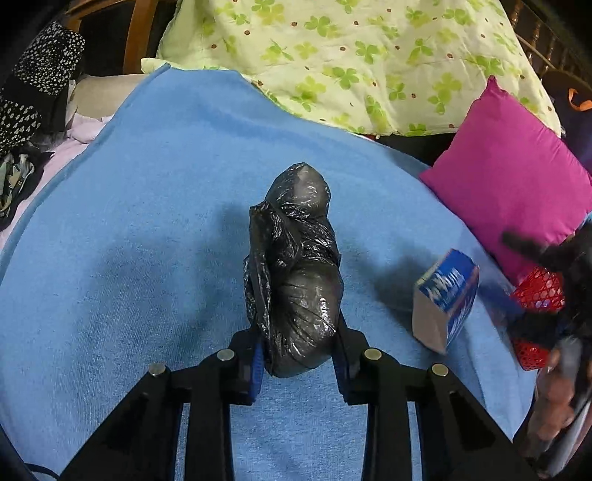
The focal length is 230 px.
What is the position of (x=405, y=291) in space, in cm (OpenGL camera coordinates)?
(11.7, -3.9, -21.8)

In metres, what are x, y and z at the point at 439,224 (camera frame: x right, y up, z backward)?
(0.258, 0.053, -0.345)

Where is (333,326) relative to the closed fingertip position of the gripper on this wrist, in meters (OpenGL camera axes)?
(0.018, 0.002, 0.031)

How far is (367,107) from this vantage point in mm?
644

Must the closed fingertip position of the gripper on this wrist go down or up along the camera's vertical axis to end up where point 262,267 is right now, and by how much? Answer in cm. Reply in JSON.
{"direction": "up", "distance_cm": 2.9}

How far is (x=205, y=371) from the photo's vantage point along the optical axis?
68mm

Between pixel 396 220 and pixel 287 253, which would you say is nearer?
pixel 287 253

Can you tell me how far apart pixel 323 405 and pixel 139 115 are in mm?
493

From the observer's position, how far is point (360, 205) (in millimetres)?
294

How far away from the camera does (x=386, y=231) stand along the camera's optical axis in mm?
272

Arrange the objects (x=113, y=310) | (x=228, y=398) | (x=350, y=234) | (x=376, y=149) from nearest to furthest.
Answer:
(x=228, y=398) < (x=113, y=310) < (x=350, y=234) < (x=376, y=149)

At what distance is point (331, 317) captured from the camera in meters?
0.10

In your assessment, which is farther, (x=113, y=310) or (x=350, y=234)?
(x=350, y=234)

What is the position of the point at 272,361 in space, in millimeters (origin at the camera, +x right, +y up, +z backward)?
(-10, -49, -95)

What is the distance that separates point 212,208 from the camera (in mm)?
218

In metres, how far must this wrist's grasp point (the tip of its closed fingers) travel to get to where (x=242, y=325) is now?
0.05

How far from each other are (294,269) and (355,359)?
0.160 ft

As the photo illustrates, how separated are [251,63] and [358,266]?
661 mm

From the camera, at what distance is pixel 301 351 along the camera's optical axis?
0.09 m

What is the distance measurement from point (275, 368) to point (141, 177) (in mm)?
258

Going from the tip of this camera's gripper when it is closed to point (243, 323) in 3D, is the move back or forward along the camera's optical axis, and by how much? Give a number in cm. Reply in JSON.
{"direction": "forward", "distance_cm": 2.5}

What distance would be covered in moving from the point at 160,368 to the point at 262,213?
0.09m

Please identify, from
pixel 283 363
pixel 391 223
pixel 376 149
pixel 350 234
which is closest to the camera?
pixel 283 363

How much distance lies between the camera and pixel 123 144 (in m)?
0.25

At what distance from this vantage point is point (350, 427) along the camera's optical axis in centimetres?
12.2

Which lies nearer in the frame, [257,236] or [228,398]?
[228,398]

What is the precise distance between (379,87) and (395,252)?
2.445 ft
